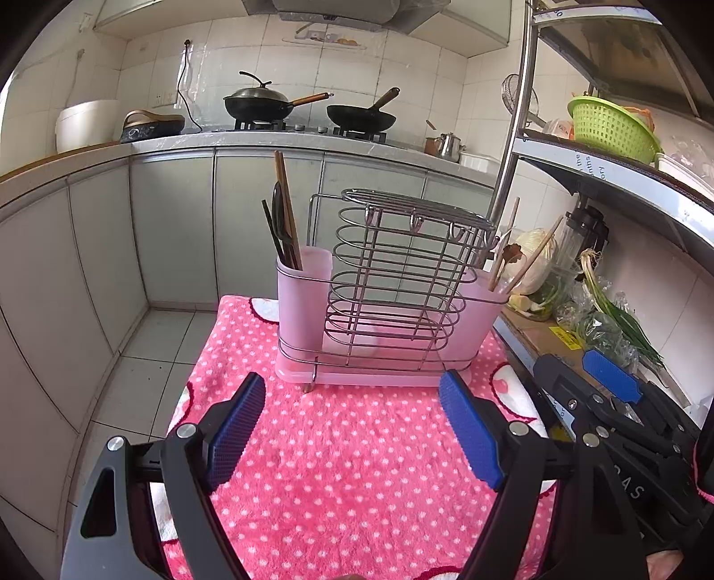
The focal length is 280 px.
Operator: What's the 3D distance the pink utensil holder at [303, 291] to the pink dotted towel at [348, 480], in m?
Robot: About 0.20 meters.
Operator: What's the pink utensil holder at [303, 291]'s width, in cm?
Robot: About 5 centimeters across.
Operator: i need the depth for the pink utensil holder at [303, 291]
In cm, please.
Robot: Maybe 27 centimeters.
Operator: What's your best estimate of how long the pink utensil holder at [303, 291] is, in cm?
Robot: Around 13 centimeters, longest side.
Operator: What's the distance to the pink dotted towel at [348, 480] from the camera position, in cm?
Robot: It's about 25 centimeters away.
